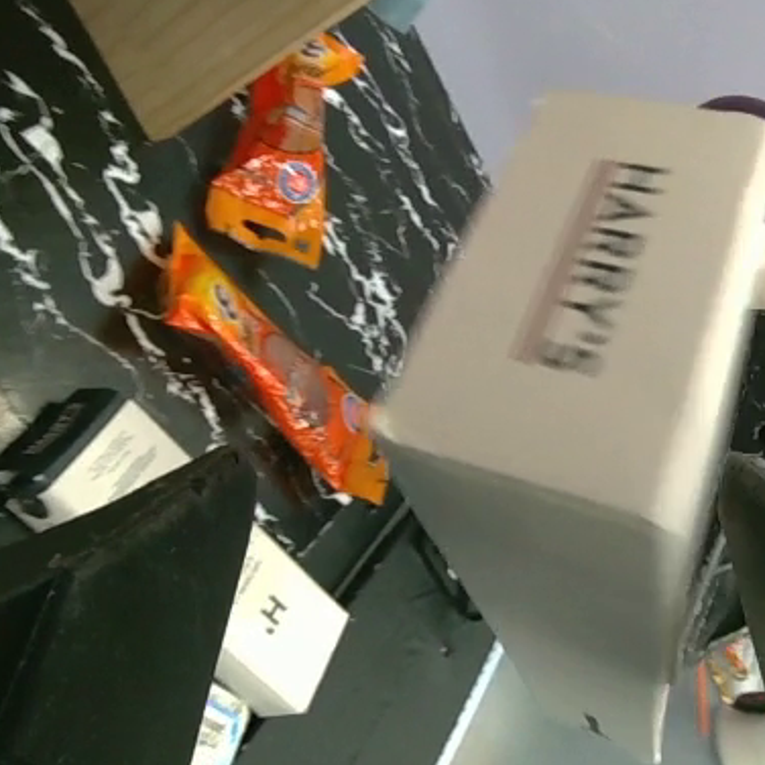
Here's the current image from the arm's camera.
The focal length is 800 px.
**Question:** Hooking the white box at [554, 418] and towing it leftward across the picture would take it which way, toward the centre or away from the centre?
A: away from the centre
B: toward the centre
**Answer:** B: toward the centre

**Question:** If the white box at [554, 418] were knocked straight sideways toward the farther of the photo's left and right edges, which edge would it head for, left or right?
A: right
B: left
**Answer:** B: left

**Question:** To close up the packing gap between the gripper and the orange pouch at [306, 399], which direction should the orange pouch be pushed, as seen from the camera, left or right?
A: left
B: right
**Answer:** B: right

